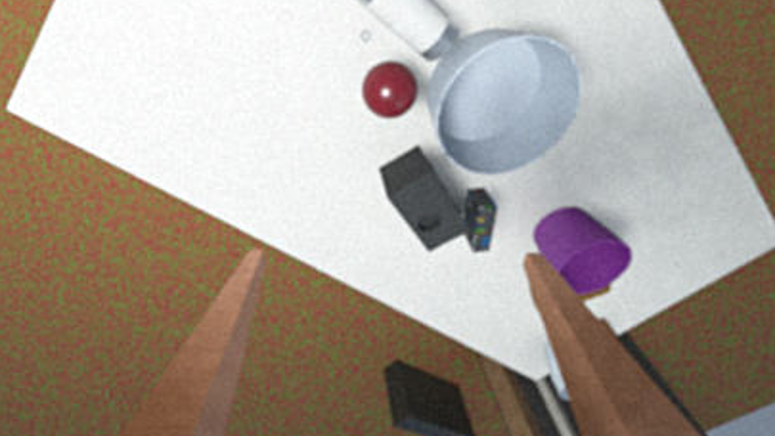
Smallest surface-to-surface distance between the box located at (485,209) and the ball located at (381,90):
159 millimetres
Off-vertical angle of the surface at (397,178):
1°
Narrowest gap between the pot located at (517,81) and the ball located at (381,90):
15 millimetres
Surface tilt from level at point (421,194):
1°
